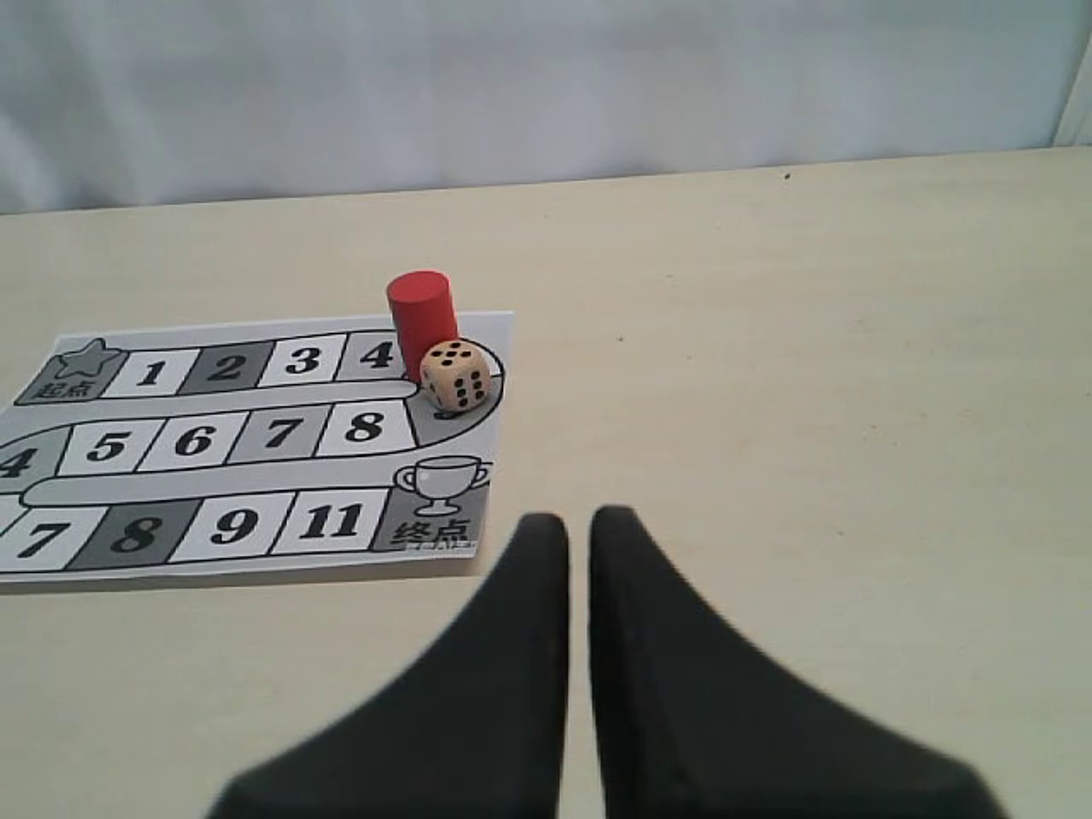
To fit around the die at (453,365), the fingers should spread 3.5 cm.
The board appears at a camera distance of 44.3 cm.
The actual distance between the die at (453,365) and the board at (275,444) is close to 10.3 cm.
From the lens, the die at (453,365) is about 43.4 cm away.
